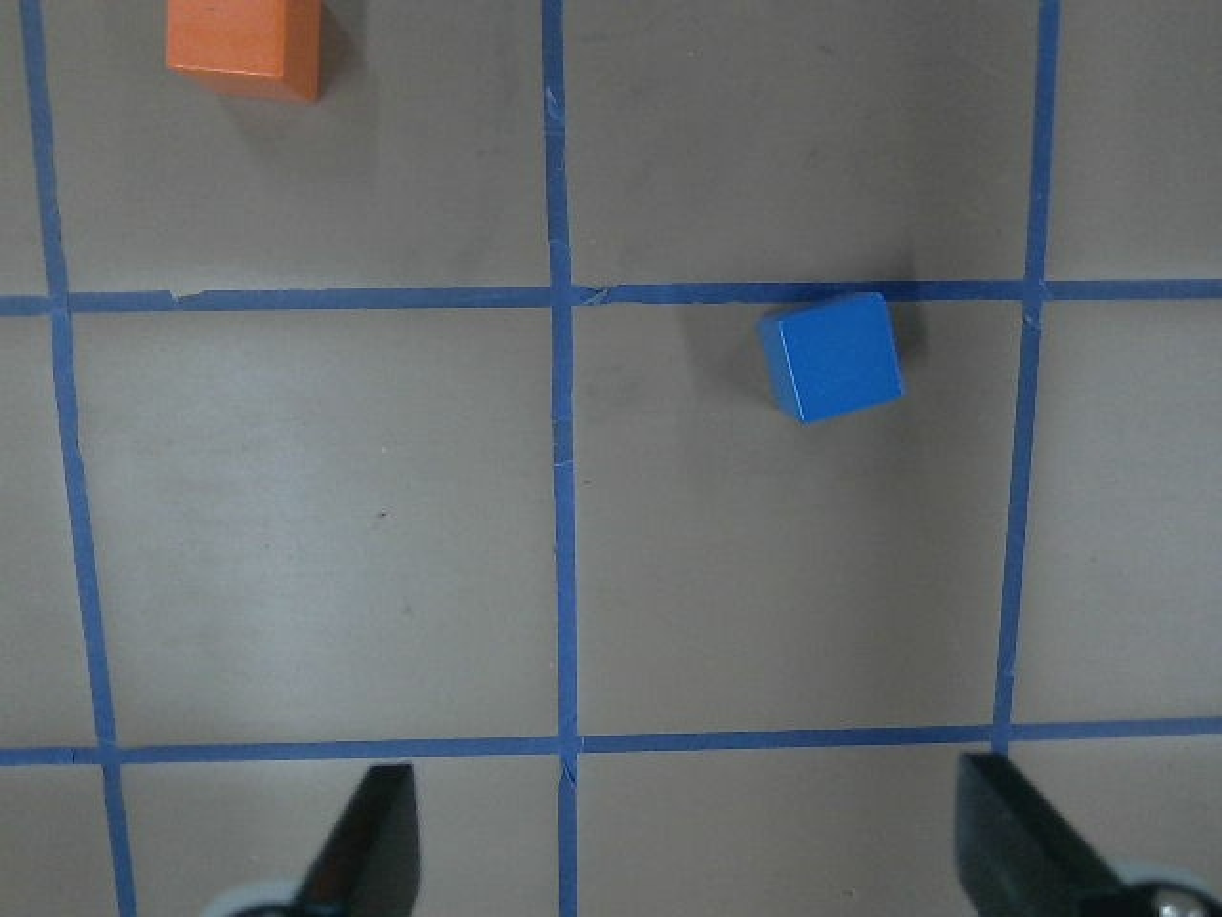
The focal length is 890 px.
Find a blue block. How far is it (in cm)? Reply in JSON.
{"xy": [833, 363], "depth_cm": 40.1}
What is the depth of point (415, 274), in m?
0.438
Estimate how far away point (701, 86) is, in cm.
42.6
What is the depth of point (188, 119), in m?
0.422
